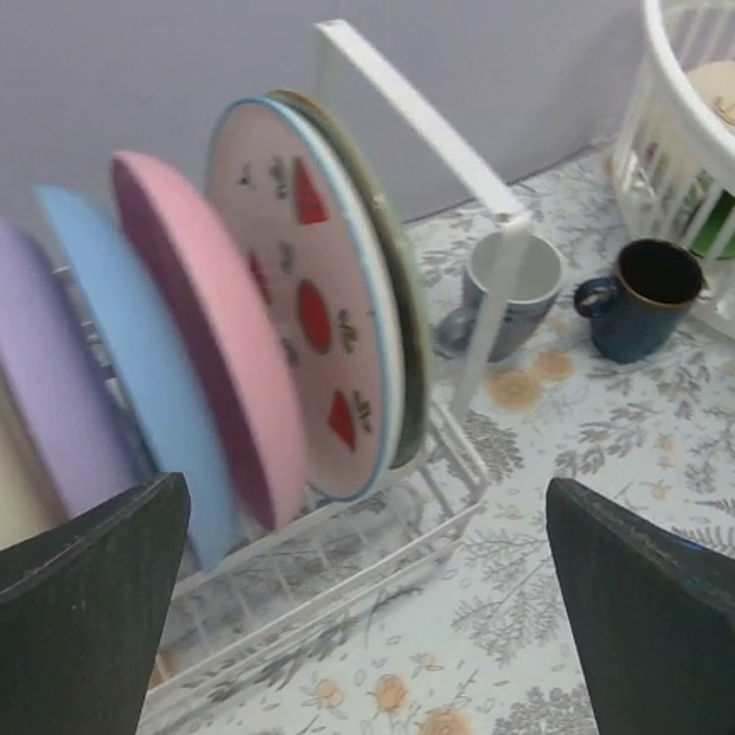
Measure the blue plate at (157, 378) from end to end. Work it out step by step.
Real size ≈ 16.1 cm
Endpoints: (75, 193), (231, 544)
Size in pixels = √((231 − 75)² + (544 − 193)²) = 384 px
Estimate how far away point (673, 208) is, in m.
0.493
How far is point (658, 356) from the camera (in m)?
0.528
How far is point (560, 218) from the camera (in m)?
0.603
